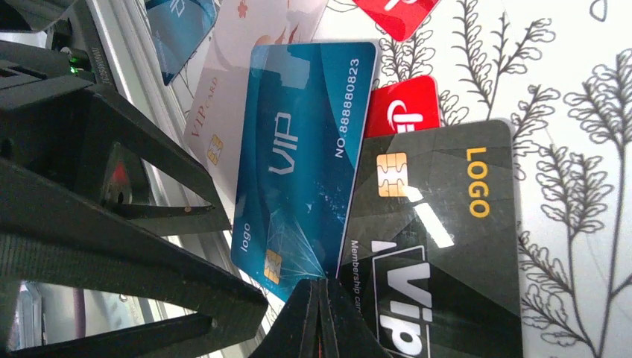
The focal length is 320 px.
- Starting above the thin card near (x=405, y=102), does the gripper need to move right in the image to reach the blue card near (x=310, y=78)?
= no
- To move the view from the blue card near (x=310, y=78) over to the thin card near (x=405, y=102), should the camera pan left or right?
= right
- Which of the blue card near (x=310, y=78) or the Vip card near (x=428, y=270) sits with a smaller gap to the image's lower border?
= the Vip card
